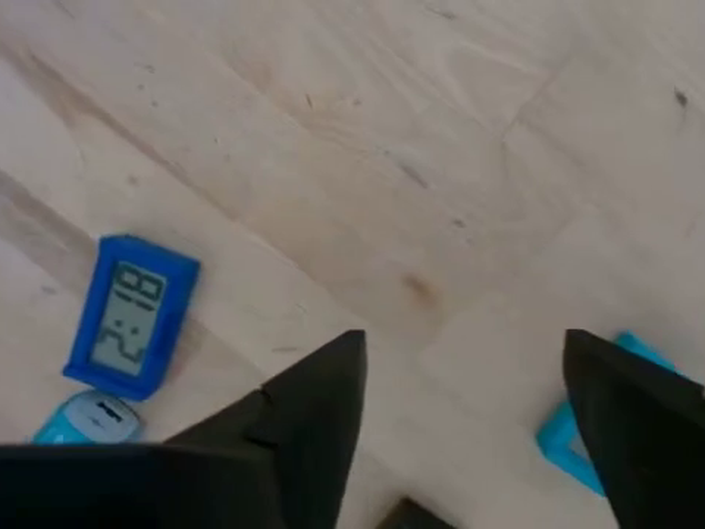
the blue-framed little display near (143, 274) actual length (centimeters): 6.5
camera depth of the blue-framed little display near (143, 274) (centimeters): 19.2
